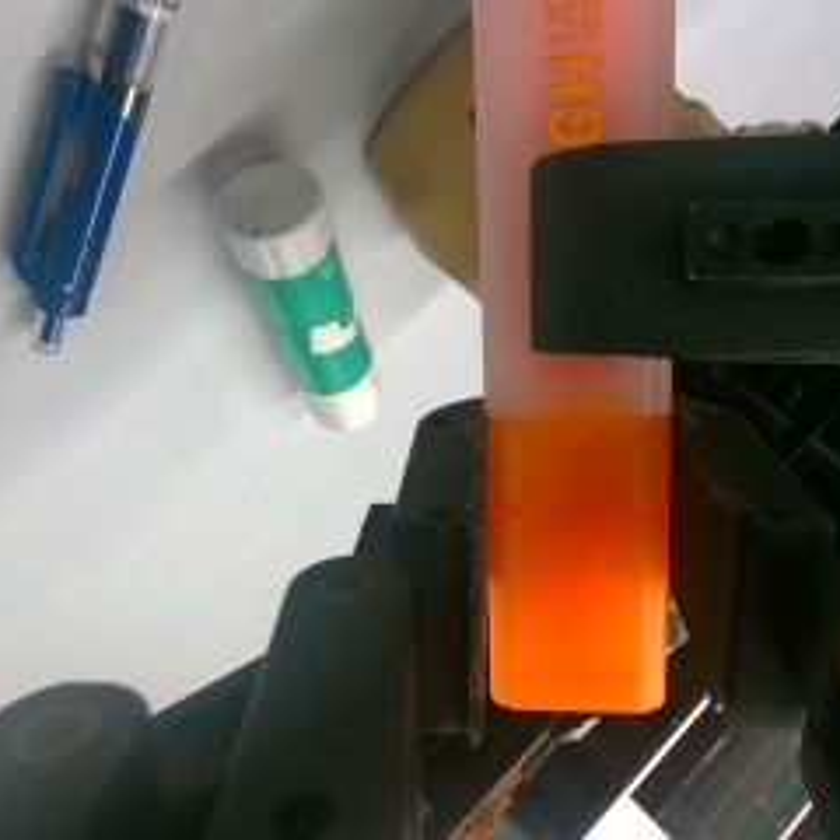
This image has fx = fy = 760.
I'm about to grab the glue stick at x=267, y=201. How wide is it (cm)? Probably around 2.3 cm.
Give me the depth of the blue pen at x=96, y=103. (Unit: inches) I'd say 5.4 in.
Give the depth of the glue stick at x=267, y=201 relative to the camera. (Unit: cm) Estimated at 17.4 cm.
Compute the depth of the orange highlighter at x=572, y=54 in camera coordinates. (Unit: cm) Somewhere near 7.7 cm.
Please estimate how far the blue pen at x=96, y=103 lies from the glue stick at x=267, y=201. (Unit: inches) Just about 1.7 in.
